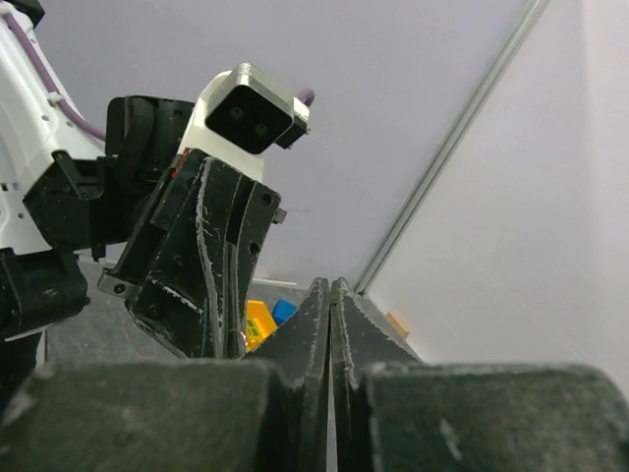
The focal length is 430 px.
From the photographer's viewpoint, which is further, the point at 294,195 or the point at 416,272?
the point at 416,272

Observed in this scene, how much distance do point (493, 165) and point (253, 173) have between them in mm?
773

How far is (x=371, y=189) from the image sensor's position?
0.98 meters

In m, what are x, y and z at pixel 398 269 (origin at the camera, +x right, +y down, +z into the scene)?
(0.211, 0.085, 1.057)

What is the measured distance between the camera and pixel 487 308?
0.85 metres

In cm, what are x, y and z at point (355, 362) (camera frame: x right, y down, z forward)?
(0.7, 2.2, 7.3)

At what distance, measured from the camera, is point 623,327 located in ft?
2.18

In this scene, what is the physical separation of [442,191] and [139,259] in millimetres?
860

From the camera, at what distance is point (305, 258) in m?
1.00

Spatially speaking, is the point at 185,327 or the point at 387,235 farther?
the point at 387,235

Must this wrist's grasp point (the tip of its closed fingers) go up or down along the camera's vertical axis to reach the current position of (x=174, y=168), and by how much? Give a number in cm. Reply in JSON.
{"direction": "up", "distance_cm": 5.6}

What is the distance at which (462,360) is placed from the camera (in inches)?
34.51

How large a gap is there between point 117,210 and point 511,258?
74.4 centimetres

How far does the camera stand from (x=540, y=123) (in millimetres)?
841

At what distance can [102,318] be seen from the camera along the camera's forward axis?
595 millimetres

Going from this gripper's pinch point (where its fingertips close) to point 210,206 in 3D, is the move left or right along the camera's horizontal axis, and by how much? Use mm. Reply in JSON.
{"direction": "left", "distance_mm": 62}

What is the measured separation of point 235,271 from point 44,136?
0.23m

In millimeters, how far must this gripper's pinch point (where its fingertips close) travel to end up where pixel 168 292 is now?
118

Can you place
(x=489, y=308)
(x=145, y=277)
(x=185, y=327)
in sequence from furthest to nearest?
(x=489, y=308), (x=145, y=277), (x=185, y=327)

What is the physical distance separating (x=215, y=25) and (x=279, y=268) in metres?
0.52

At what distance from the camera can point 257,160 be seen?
0.916ft

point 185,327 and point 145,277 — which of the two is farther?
point 145,277

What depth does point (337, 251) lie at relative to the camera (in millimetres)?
1035

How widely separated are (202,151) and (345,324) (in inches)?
6.97

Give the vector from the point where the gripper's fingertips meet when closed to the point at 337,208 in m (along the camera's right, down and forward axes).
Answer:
(0.048, -0.078, 0.814)

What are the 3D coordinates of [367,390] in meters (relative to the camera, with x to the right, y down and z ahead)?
(0.004, 0.013, 0.035)

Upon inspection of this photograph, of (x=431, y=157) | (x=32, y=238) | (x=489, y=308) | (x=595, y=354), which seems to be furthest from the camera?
(x=431, y=157)
